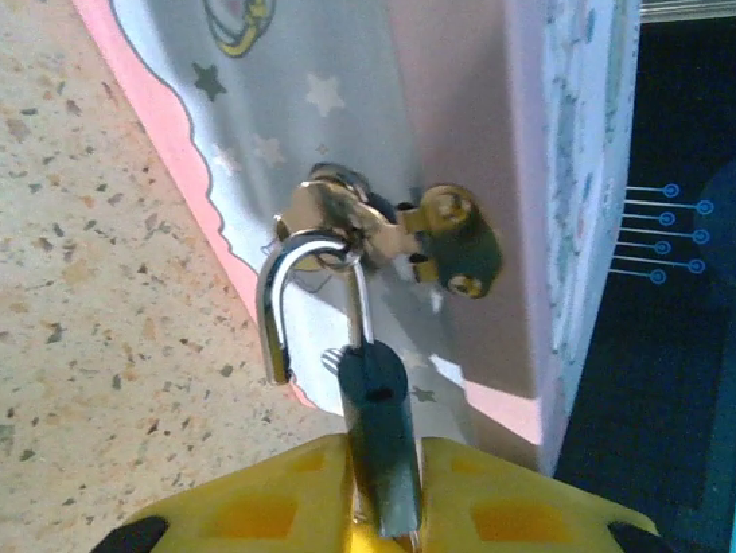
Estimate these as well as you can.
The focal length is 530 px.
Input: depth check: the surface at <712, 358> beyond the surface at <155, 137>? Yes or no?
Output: yes
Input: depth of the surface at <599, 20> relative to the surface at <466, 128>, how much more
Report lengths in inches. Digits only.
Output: 1.3
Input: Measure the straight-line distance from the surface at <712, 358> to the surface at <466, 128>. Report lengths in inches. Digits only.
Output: 25.9
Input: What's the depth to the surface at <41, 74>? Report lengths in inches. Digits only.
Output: 3.4
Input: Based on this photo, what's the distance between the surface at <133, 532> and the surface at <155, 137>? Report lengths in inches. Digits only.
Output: 2.8
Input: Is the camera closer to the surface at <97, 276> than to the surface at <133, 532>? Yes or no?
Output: no
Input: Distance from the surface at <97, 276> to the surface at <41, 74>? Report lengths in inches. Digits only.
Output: 1.4
